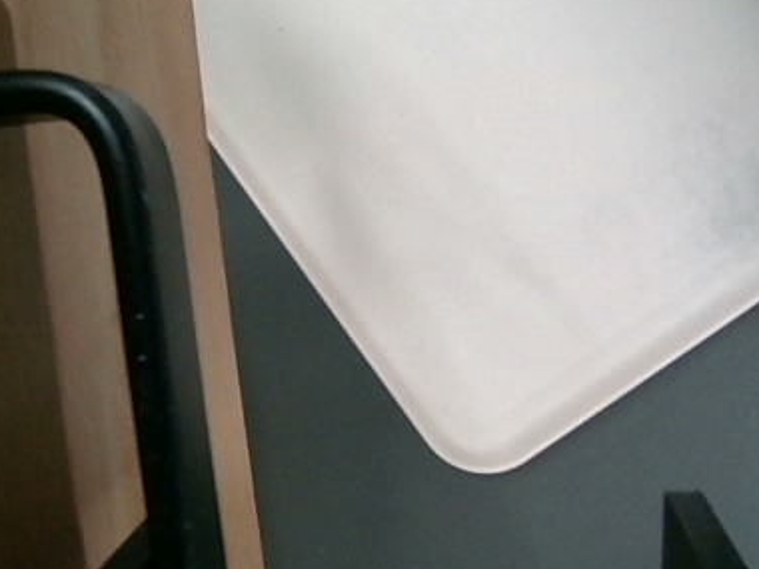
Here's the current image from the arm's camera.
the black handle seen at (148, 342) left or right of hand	left
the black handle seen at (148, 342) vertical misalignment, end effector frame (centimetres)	4 up
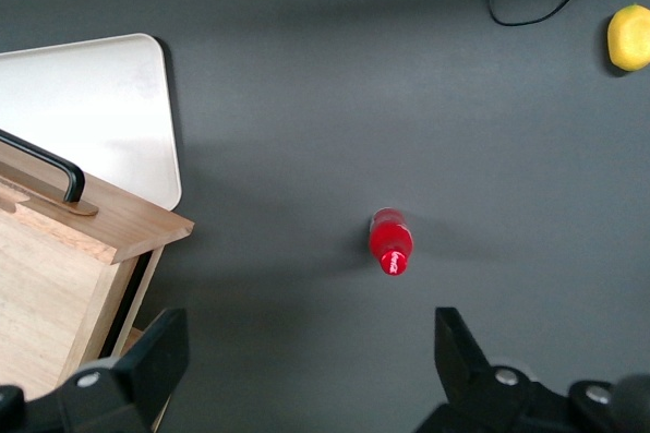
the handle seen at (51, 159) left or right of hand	left
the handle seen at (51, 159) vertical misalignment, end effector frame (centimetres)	4 up
